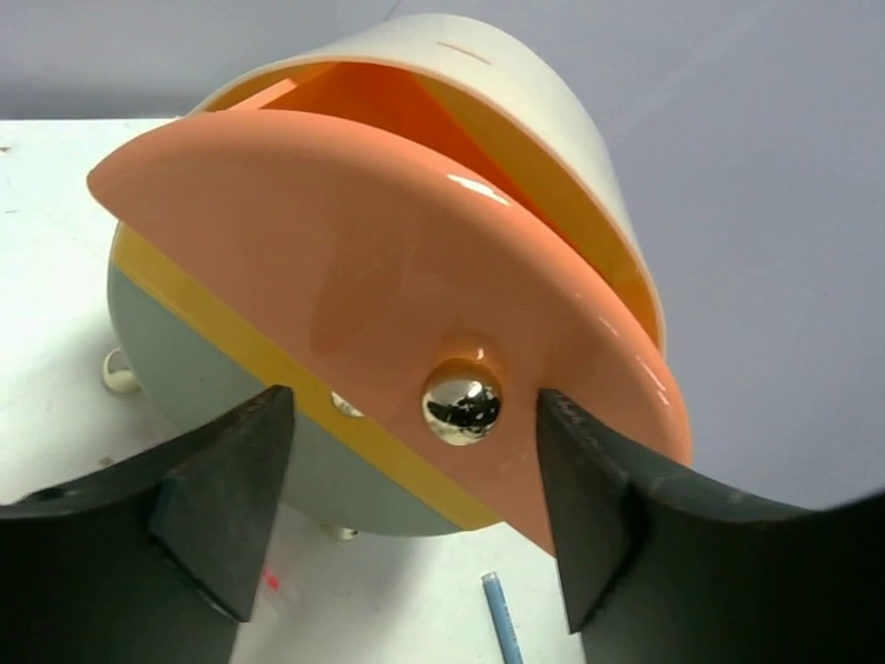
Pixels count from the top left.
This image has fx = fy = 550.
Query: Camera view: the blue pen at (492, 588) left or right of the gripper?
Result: right
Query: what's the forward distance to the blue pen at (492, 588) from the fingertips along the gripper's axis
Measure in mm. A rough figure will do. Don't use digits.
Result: thirty-one millimetres
